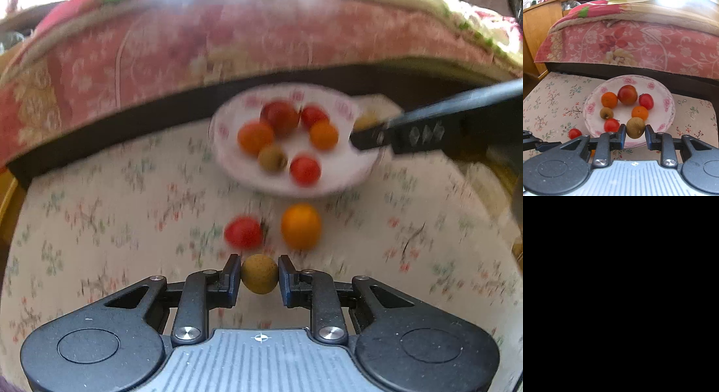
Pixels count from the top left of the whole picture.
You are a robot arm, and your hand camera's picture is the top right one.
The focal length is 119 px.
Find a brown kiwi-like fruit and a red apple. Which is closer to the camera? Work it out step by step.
Brown kiwi-like fruit: pixel (635, 127), depth ≈ 13.4 cm
Red apple: pixel (627, 94), depth ≈ 24.0 cm
Compare the depths: 13.4 < 24.0
Closer: brown kiwi-like fruit
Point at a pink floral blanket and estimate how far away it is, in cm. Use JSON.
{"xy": [649, 41], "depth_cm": 23.7}
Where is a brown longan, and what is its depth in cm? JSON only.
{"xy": [606, 113], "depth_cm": 22.1}
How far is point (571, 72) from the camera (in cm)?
36.5
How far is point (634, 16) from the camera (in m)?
0.21
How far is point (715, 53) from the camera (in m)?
0.19
